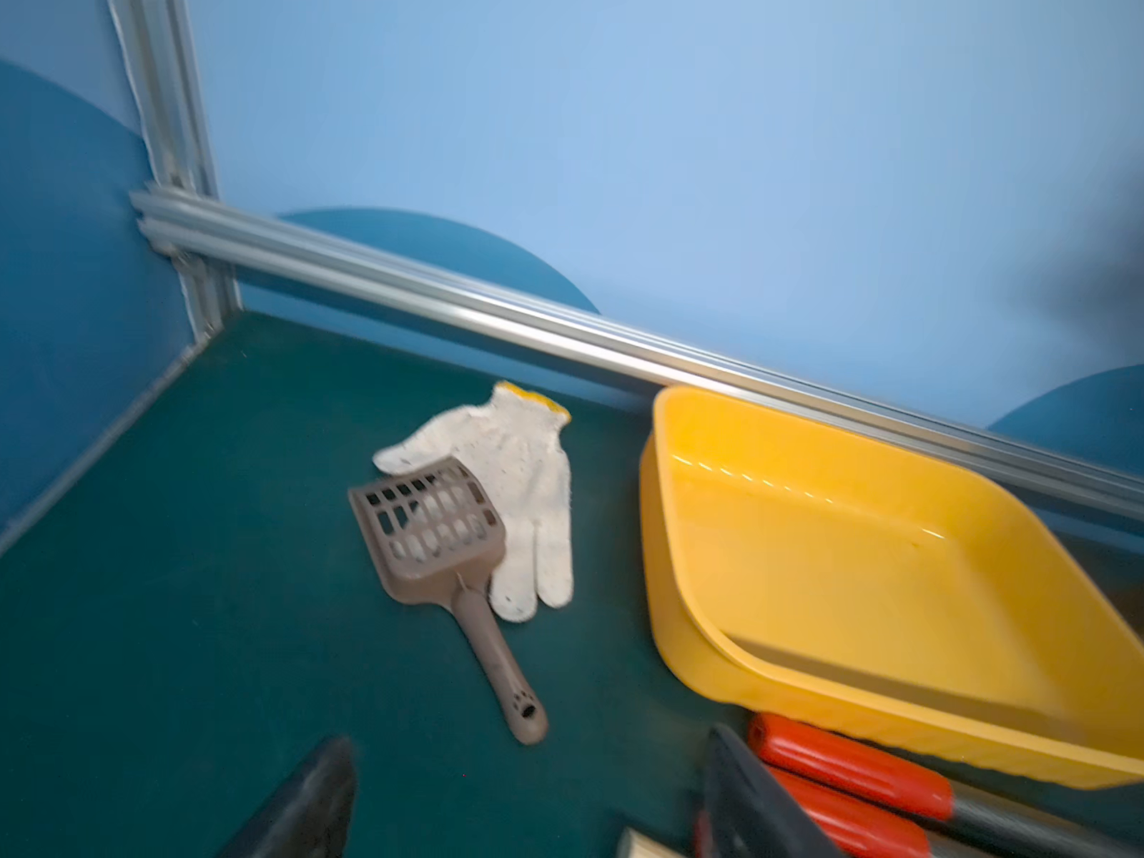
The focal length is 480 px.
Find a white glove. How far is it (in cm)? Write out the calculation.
Pixel: (499, 436)
Edge pixels: (449, 410), (571, 561)
Span in the image = √((571 − 449)² + (561 − 410)²) = 194 px
True span ≈ 15.3 cm
Depth = focal length × true span ÷ span in the image = 480 × 15.3 ÷ 194 = 37.9 cm
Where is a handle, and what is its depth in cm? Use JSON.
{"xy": [523, 707], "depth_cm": 25.9}
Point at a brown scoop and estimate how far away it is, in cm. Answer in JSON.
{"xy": [432, 525], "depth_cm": 30.5}
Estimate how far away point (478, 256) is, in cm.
41.7
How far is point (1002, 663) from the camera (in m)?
0.37
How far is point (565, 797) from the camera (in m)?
0.24
